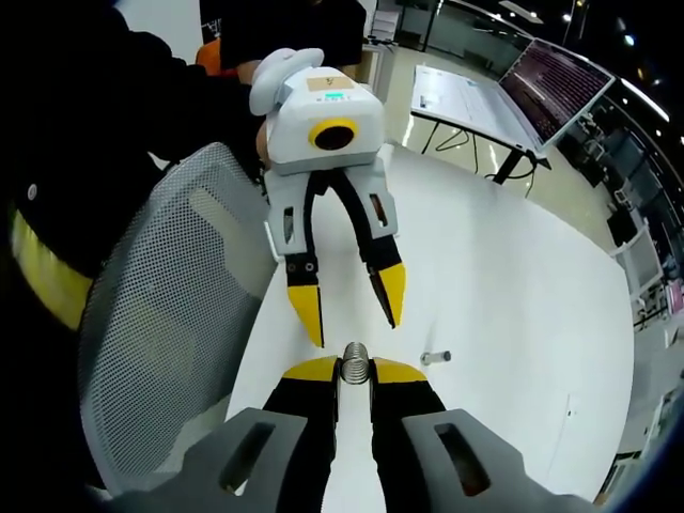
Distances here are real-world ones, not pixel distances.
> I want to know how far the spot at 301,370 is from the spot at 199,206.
20.1 cm
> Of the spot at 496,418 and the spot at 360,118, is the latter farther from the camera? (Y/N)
N
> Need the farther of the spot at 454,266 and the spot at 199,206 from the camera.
the spot at 454,266
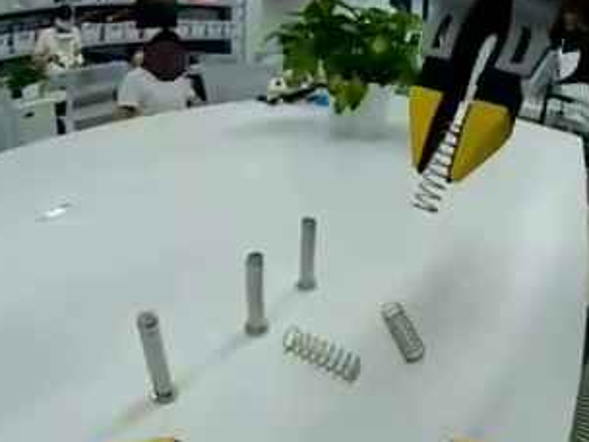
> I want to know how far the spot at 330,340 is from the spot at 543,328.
17.6 cm
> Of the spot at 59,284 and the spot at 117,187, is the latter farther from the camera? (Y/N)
Y
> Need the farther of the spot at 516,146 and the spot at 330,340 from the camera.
the spot at 516,146
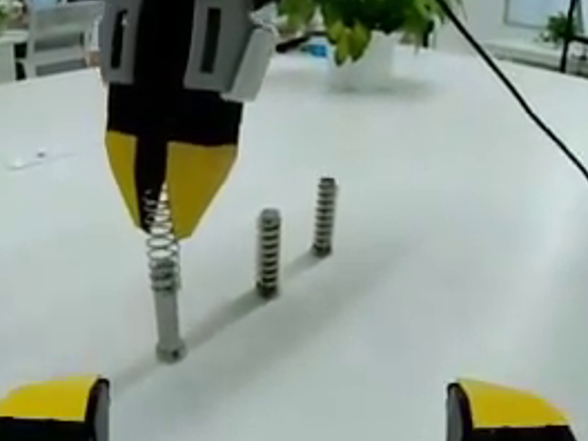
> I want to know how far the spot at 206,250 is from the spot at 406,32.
71.0 cm
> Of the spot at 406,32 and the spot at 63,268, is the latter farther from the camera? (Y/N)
N
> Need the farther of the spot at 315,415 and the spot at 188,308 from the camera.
the spot at 188,308
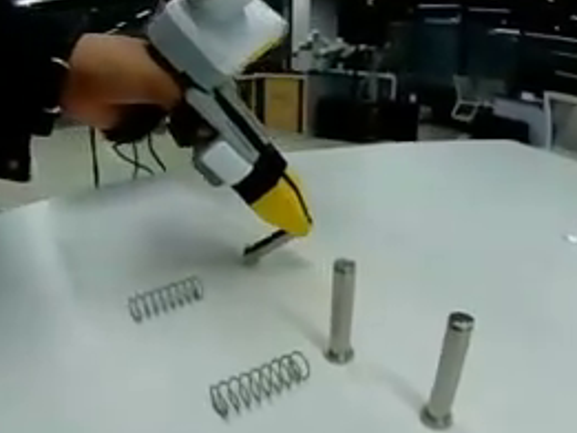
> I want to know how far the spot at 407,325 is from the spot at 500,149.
83.9 cm
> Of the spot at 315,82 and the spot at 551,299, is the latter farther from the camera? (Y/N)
N
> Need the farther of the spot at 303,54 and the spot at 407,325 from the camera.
the spot at 303,54
